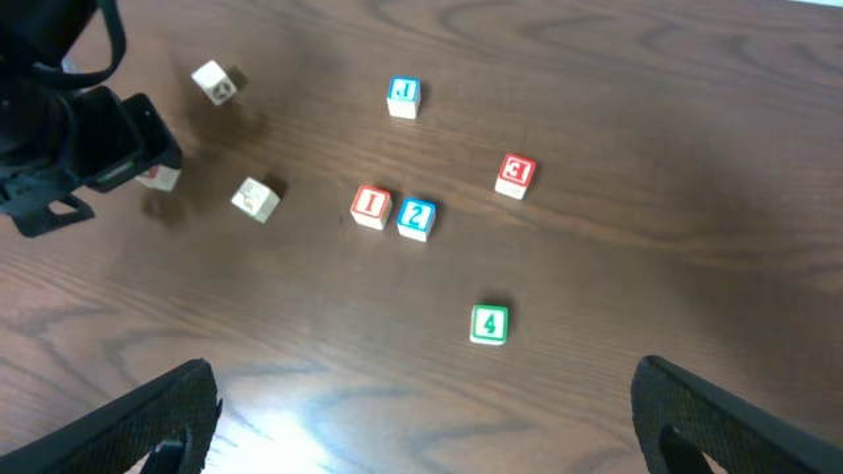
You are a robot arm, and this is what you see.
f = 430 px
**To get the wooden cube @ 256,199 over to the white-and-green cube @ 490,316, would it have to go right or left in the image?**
Right.

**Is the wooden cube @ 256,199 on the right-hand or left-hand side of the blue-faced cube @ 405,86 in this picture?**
Left.

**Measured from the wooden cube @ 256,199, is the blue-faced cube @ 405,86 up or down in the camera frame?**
Up.

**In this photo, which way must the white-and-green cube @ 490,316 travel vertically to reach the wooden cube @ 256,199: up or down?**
Up.

